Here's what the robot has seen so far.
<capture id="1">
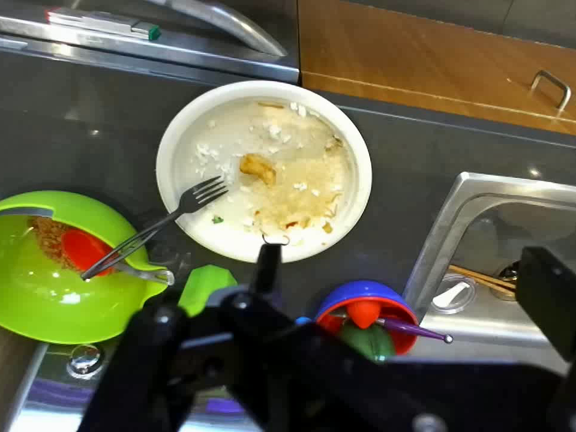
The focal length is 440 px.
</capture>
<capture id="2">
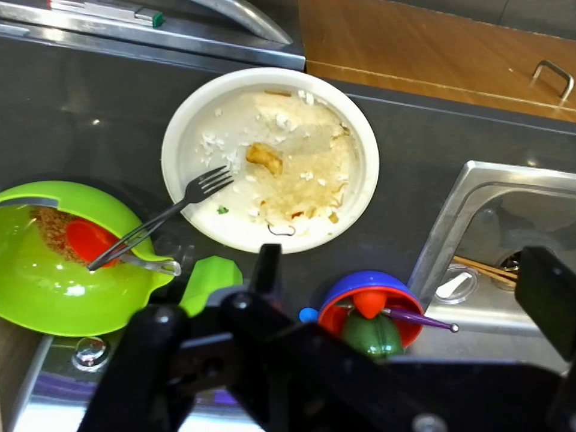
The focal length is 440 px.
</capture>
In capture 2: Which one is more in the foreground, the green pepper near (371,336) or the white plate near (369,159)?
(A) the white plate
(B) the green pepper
A
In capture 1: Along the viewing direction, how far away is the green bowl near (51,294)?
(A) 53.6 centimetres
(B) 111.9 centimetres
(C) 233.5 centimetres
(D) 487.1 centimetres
A
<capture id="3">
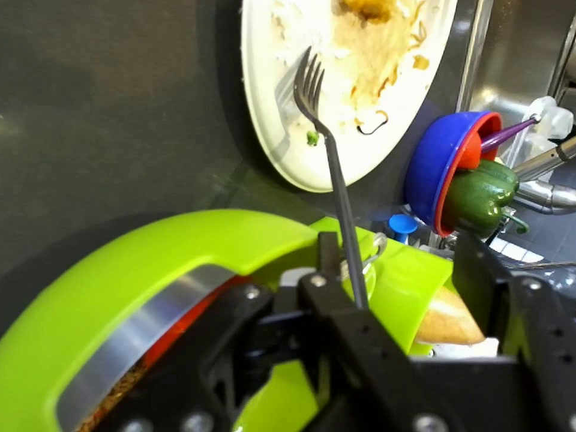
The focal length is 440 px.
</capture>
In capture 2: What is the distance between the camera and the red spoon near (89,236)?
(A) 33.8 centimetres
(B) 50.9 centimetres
B
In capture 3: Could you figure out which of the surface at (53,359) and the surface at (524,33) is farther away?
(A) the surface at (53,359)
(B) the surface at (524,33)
B
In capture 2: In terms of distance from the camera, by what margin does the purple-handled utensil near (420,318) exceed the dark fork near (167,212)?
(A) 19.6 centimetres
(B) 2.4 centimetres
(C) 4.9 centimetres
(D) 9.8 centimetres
D
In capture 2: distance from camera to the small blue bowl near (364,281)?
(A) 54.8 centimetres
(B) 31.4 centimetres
A
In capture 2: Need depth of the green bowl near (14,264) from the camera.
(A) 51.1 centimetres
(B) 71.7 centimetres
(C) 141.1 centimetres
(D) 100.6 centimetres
A
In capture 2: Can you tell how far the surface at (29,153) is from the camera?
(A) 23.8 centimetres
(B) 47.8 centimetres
B
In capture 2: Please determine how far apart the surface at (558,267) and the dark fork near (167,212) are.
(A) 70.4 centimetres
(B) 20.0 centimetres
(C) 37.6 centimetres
C
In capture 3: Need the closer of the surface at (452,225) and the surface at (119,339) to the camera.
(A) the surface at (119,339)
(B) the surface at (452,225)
A
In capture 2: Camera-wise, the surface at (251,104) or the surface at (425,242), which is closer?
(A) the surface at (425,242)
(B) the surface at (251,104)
B
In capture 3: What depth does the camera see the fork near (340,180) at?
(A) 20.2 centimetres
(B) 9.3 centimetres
A
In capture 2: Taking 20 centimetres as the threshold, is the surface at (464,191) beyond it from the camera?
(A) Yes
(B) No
A
